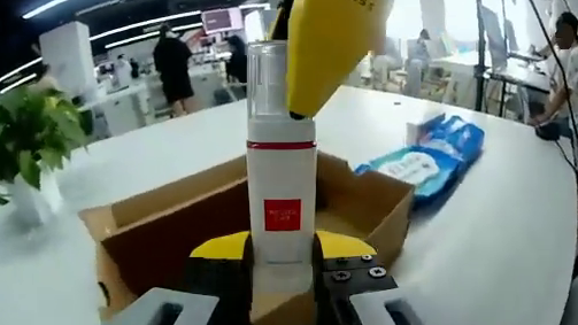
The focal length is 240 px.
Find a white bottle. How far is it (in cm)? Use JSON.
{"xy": [282, 146], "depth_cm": 9.5}
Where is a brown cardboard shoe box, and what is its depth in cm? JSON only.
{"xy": [146, 234], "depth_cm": 20.4}
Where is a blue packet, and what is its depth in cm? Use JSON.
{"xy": [432, 163], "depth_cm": 32.8}
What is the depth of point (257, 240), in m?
0.102
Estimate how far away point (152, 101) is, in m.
2.723
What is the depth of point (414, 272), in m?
0.199
